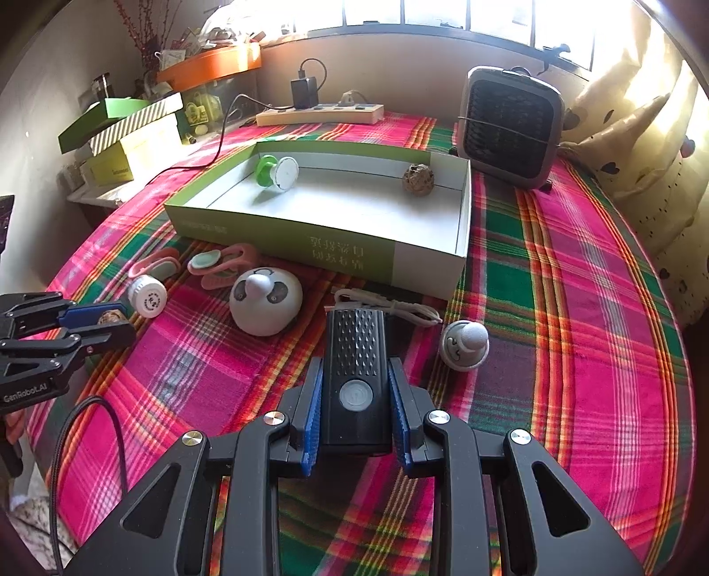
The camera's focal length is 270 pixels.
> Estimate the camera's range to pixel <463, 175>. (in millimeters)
226 mm.
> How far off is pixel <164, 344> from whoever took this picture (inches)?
5.8 in.
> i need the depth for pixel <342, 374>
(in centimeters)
10.6 cm.
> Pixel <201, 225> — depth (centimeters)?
19.0 cm.
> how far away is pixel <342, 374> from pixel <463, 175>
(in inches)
8.6 in.
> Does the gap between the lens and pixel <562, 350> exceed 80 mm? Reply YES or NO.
YES.
